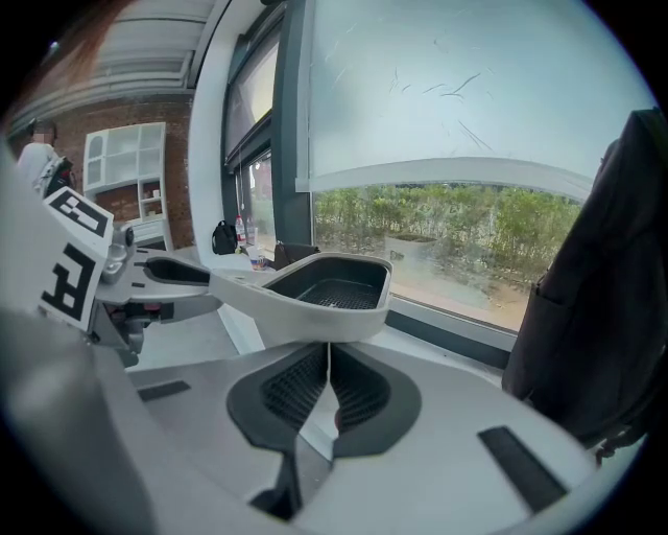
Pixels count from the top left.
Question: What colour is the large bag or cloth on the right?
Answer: It is black.

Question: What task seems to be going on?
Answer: No clear task; the gripper isn't visibly holding anything.

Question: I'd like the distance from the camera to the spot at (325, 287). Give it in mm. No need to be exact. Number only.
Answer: 328

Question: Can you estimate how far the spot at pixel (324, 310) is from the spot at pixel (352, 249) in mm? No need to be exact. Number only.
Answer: 448

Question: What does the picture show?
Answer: A fisheye view shows grey and black gripper parts in a room with a brick wall, white shelves, square black-and-white markers, a dark item hanging on the right, and a window with a partly lowered blind looking out on green plants.

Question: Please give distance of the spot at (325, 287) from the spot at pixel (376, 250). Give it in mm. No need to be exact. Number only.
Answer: 226

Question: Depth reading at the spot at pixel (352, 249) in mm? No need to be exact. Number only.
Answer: 533

